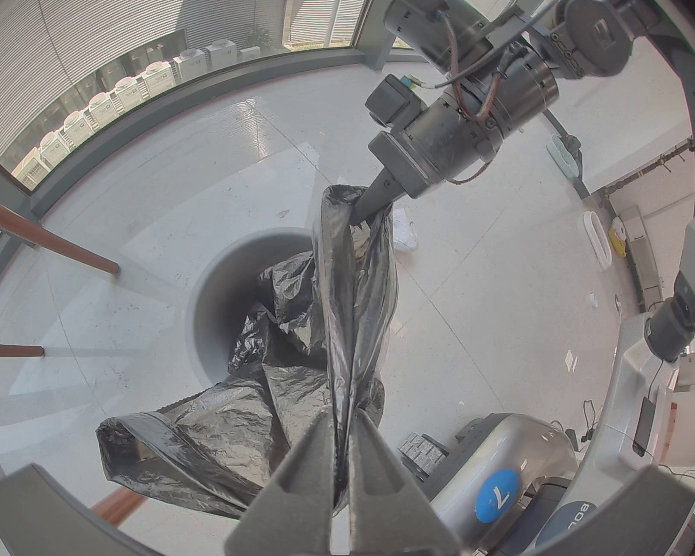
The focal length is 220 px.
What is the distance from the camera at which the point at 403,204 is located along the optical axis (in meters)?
0.642

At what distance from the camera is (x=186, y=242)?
0.438 meters

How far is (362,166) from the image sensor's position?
634mm

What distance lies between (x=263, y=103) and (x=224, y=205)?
0.429m

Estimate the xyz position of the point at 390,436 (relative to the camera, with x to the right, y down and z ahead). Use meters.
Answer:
(0.106, 0.367, 0.445)

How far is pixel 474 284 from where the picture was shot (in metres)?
0.636

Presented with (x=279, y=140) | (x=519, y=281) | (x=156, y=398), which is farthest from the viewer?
(x=519, y=281)

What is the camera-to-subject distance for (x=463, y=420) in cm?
50.6

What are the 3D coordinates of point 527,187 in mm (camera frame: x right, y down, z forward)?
(935, -483, 947)

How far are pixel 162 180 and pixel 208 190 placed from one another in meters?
0.146

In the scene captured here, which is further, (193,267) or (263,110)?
(263,110)

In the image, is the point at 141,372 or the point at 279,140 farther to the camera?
the point at 279,140

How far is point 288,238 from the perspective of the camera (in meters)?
0.261

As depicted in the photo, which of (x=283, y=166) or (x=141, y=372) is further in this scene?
(x=283, y=166)

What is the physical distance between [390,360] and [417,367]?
7.8cm

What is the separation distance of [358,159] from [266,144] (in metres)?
0.269

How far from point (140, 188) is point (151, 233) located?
15.8 centimetres

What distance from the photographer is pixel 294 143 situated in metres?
0.594

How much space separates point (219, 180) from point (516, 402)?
3.640 feet

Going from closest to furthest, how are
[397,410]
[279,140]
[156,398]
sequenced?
1. [156,398]
2. [397,410]
3. [279,140]

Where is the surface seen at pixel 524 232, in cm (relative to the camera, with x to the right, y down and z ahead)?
(75.1, -20.4, 81.0)

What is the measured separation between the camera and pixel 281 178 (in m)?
0.549

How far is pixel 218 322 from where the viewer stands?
249mm
